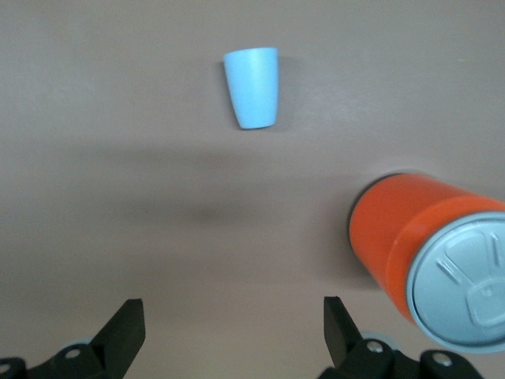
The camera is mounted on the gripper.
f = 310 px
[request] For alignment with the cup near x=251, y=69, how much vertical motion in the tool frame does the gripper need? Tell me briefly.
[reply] Estimate: 195 mm up.
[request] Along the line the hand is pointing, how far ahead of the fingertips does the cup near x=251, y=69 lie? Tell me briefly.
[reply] 277 mm ahead.
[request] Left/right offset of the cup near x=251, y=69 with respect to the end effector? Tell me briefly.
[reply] It's 9 mm right.
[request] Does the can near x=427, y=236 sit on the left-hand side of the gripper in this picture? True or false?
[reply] False.
